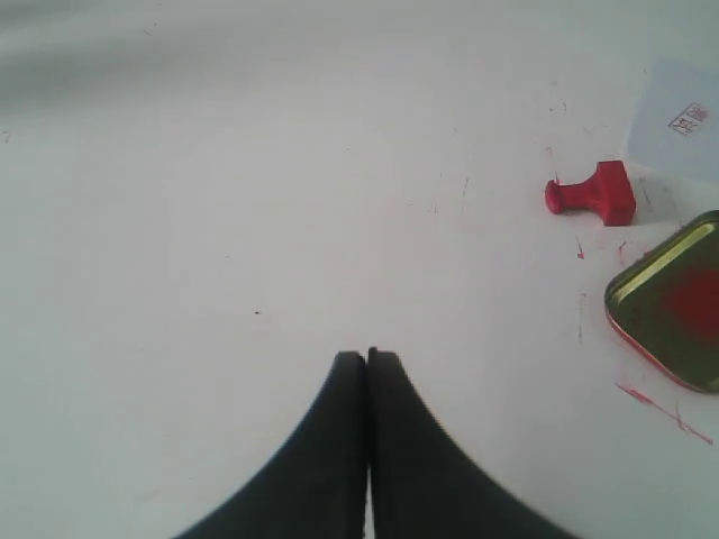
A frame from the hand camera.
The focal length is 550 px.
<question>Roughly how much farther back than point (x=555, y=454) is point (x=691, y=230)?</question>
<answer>7.9 centimetres.</answer>
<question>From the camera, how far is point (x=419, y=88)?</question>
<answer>48.0 centimetres.</answer>
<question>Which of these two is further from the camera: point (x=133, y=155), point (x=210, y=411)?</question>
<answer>Point (x=133, y=155).</answer>
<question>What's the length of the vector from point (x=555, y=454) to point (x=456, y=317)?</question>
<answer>9.1 centimetres.</answer>
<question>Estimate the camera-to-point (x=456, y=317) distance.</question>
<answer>33.6 centimetres.</answer>
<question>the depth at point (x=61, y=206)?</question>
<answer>40.6 centimetres.</answer>
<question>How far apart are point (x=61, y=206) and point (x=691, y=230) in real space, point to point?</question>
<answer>43.5 centimetres.</answer>
